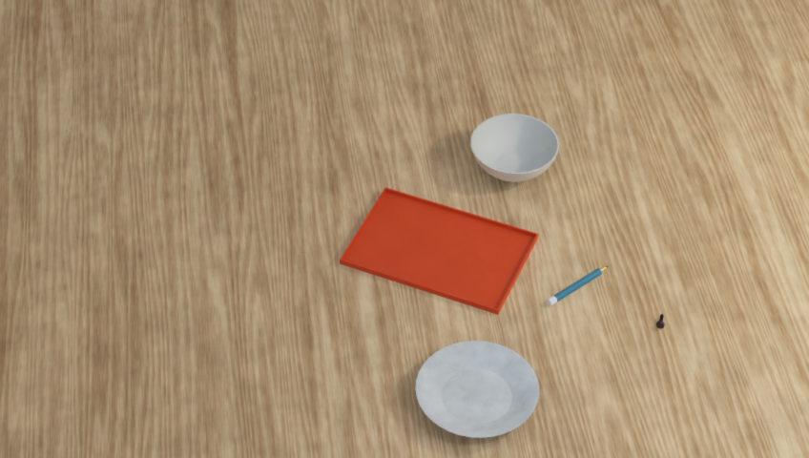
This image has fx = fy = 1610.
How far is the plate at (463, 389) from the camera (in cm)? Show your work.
Real size ≈ 20.0 cm
Edge pixels: (416, 389), (538, 389)
Apparent size = 538 - 416 = 122 px
Depth = focal length · real size / apparent size = 1610 · 20.0 / 122 = 263.9 cm
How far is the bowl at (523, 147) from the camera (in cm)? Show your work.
Real size ≈ 16.3 cm
Edge pixels: (471, 147), (558, 147)
Apparent size = 558 - 471 = 87 px
Depth = focal length · real size / apparent size = 1610 · 16.3 / 87 = 301.6 cm
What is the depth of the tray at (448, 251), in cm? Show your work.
Real size ≈ 30.3 cm
Edge pixels: (362, 224), (518, 274)
Apparent size = √((518 - 362)² + (274 - 224)²) = 164 px
Depth = focal length · real size / apparent size = 1610 · 30.3 / 164 = 297.5 cm
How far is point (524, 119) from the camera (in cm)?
306.2
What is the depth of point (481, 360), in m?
2.70
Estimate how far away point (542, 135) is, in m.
3.05
